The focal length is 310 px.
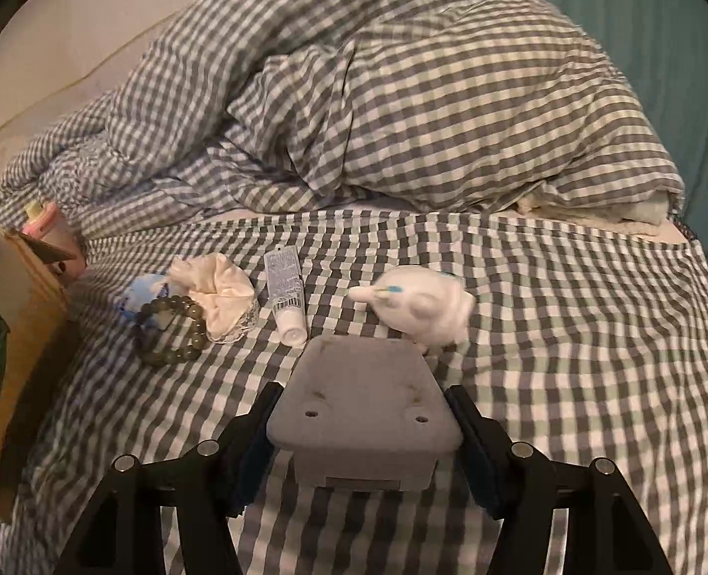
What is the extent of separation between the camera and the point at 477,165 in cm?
23.5

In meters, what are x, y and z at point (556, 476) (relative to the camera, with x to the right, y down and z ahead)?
(0.053, 0.048, 0.055)

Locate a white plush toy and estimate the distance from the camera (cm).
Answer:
(420, 308), 16.3 cm

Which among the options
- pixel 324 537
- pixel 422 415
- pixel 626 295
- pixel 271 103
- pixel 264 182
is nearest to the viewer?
pixel 422 415

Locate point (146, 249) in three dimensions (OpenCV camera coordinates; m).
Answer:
(-0.281, -0.056, 0.344)

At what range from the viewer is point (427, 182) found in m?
0.25

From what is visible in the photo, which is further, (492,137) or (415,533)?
(492,137)

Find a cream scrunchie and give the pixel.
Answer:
[220,291]

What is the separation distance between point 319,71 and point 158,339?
27.7cm

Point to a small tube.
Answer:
(285, 293)

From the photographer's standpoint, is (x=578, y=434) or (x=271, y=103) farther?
(x=271, y=103)

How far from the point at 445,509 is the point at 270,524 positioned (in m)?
0.09

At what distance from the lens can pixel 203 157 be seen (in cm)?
34.3

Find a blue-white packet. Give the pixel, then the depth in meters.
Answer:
(145,291), 0.249 meters

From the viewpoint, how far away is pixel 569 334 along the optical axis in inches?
6.76

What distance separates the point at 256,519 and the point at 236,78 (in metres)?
0.38

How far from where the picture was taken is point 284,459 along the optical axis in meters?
0.15

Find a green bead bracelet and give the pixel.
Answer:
[173, 336]

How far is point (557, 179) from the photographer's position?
0.825 feet

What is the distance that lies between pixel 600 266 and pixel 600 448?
0.17m

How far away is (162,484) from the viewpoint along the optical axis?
0.194 ft

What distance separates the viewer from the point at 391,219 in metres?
0.28
